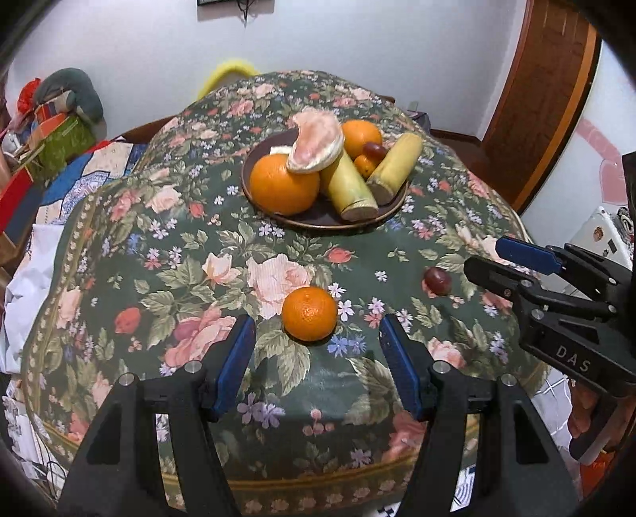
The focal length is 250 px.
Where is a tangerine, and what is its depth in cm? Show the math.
Position in the image: (310, 311)
Edge pixels: (281, 313), (337, 313)
Apparent span = 337 - 281 = 56 px
Physical span ≈ 3.5 cm
Depth = focal length · physical span / apparent span = 250 · 3.5 / 56 = 15.6 cm
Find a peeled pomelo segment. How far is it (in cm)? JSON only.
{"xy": [318, 144], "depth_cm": 19.5}
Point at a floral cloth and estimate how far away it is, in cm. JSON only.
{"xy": [162, 255], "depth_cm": 19.2}
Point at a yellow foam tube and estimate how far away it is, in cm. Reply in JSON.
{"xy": [241, 67], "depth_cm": 100.9}
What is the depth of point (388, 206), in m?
0.24
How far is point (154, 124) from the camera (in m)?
0.65
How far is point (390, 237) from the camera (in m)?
0.23
